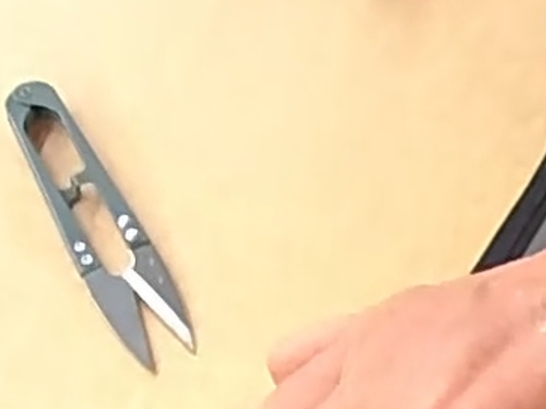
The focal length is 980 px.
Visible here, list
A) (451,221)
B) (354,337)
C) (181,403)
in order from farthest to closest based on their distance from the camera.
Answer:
(451,221)
(181,403)
(354,337)

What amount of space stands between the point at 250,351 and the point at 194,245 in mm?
41

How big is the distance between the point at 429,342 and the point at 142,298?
0.109 metres

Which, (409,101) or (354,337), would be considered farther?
(409,101)

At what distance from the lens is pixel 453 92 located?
13.31 inches

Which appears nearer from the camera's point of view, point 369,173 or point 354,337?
point 354,337

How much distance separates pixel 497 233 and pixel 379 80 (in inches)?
2.81

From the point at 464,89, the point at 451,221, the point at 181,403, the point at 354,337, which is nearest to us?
the point at 354,337

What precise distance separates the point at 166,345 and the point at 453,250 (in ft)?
0.303

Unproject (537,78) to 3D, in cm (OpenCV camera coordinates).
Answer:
(9.2, -4.4, 33.8)

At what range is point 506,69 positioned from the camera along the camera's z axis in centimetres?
34.1

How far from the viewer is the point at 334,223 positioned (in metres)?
0.307

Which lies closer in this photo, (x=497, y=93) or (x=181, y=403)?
(x=181, y=403)

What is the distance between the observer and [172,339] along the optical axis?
0.943 feet

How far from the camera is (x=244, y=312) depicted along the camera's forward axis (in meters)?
0.287

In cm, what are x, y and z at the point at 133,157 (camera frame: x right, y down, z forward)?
(-4.5, -1.5, 32.4)

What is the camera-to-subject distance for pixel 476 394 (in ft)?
0.650

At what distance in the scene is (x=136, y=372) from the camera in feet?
0.928

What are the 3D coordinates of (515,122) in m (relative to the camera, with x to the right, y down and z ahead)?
(0.082, -0.028, 0.329)

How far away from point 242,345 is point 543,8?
0.564ft

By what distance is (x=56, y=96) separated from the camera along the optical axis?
0.325 meters

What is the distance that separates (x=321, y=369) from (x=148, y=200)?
0.098m

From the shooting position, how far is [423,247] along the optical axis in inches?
11.91
